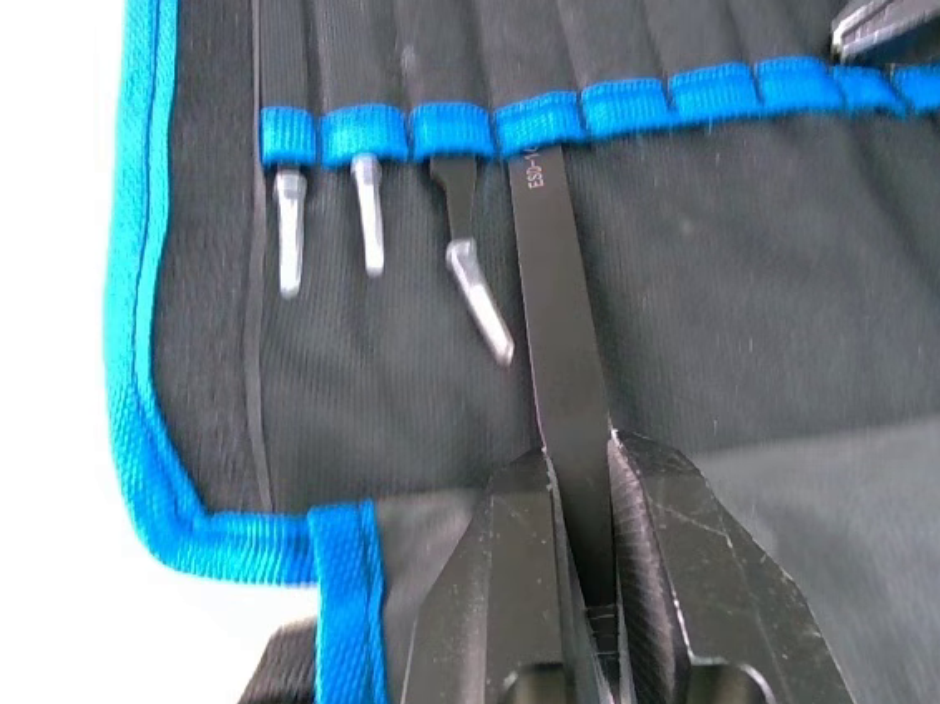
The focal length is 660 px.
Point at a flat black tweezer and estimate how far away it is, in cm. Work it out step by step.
Pixel: (550, 316)
Opposite edges: (535, 405), (604, 397)
Span in the image = √((604 − 535)² + (405 − 397)²) = 69 px
True span ≈ 1.0 cm
Distance = focal length × true span / span in the image = 660 × 1.0 / 69 = 9.6 cm
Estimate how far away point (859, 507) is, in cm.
10.9
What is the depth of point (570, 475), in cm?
9.2
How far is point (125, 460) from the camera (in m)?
0.102
